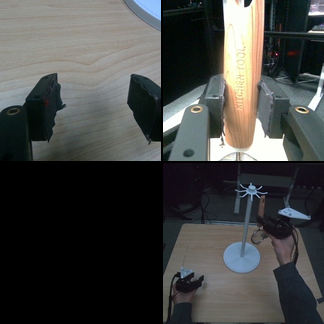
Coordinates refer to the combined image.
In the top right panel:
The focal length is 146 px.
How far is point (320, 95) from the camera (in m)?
1.505
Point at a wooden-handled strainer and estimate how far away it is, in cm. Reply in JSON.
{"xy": [242, 67], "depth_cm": 9.2}
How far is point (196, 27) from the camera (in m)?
1.574
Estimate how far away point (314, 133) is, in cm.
5.6
